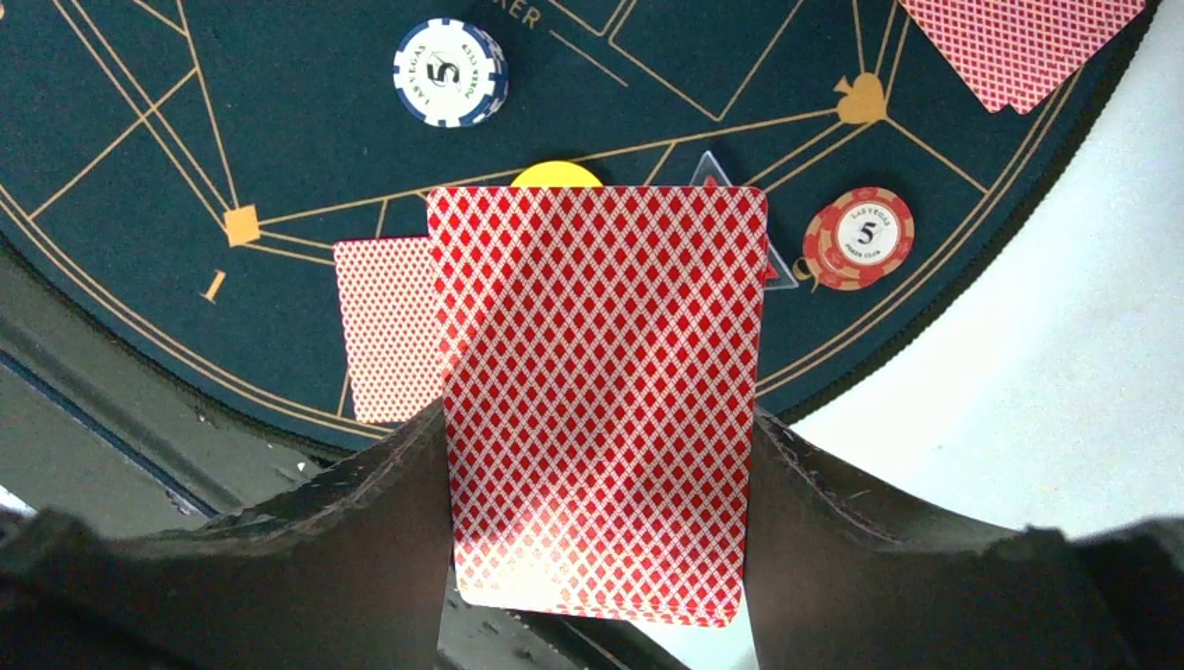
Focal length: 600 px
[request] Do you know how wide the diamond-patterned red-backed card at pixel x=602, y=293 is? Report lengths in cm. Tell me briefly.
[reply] Close to 6.2 centimetres.
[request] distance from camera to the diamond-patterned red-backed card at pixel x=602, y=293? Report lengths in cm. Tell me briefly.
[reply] Depth: 11.5 centimetres.
